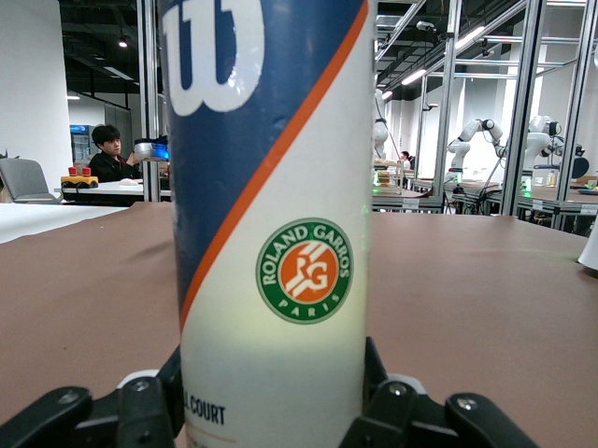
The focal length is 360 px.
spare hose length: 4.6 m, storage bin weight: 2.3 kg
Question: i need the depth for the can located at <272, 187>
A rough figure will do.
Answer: 9 cm

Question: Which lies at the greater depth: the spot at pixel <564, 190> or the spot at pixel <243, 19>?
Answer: the spot at pixel <564, 190>

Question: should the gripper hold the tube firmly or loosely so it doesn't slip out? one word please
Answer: firmly

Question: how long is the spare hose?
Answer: the spare hose is 4.6 m long.

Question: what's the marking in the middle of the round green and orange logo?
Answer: the letters rg

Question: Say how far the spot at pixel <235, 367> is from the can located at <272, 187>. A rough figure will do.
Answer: 5 cm

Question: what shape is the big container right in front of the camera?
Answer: a tall cylinder

